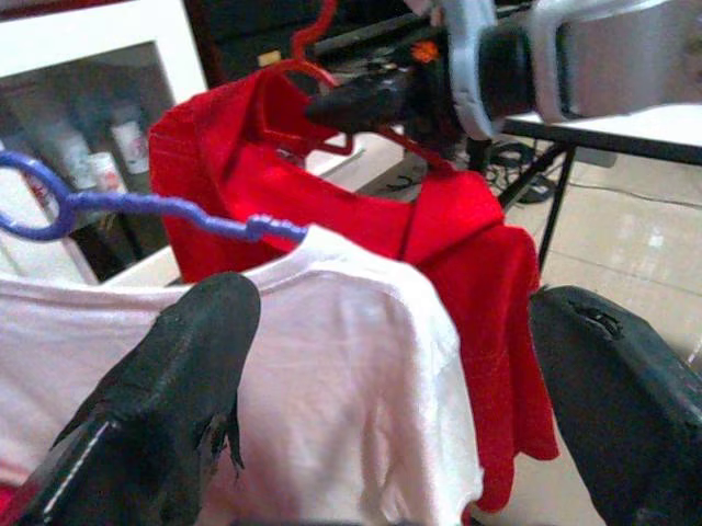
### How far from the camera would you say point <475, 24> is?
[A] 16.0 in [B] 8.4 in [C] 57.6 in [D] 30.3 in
[B]

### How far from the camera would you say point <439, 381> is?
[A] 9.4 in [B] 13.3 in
[A]

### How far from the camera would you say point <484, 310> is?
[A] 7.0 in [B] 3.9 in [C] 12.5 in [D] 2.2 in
[C]

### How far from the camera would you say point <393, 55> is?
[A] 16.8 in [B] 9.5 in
[B]

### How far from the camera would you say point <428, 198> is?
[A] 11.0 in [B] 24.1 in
[A]

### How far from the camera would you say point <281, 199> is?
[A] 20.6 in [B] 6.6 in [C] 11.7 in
[C]

